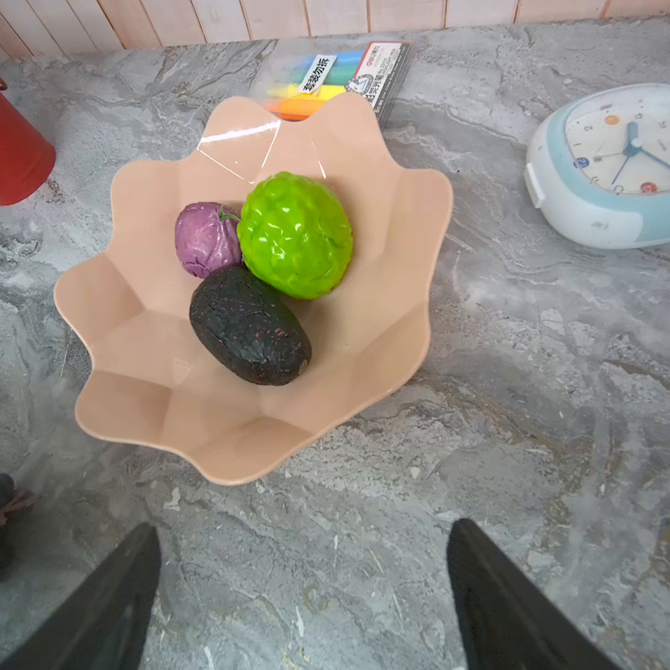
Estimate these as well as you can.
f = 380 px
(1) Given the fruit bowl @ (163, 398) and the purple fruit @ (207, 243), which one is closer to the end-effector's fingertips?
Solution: fruit bowl
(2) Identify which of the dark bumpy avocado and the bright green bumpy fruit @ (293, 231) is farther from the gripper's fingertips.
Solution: bright green bumpy fruit
